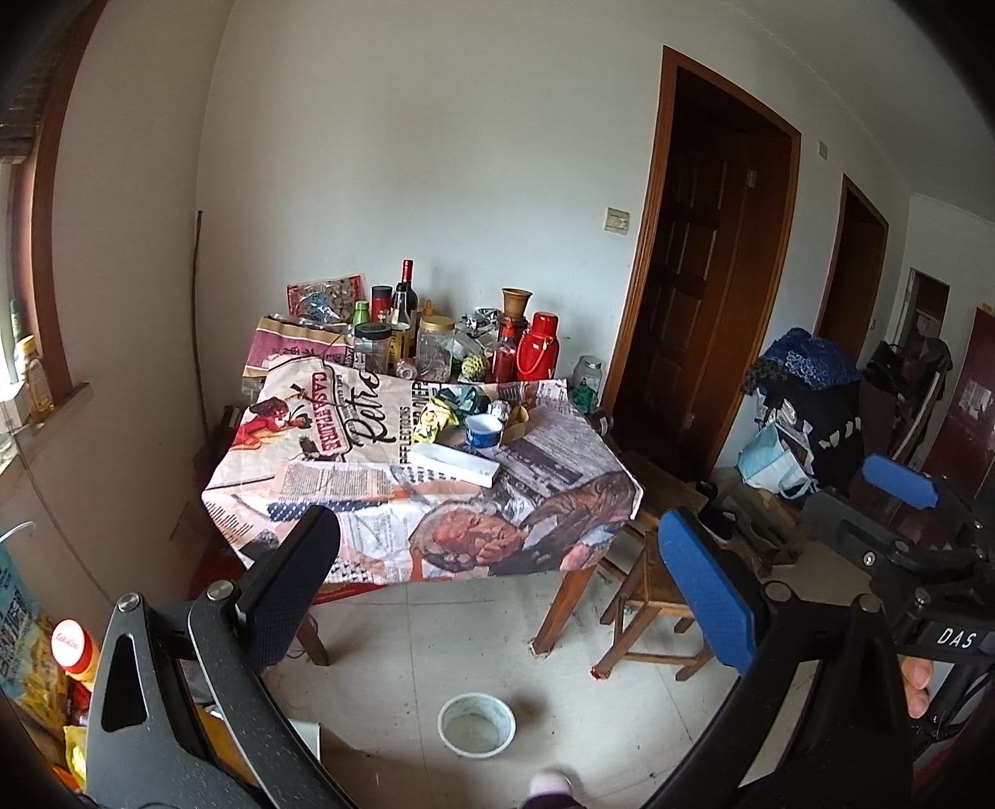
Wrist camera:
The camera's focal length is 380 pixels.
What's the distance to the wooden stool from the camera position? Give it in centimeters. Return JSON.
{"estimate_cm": 80.5}
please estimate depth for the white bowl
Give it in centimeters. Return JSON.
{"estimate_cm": 78.4}
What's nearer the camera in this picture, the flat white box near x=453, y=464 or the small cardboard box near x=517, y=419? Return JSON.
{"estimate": "flat white box"}
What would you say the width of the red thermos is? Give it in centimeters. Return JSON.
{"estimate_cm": 11.1}
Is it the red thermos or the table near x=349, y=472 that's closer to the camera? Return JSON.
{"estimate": "table"}
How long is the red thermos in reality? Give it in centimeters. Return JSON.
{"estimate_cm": 17.8}
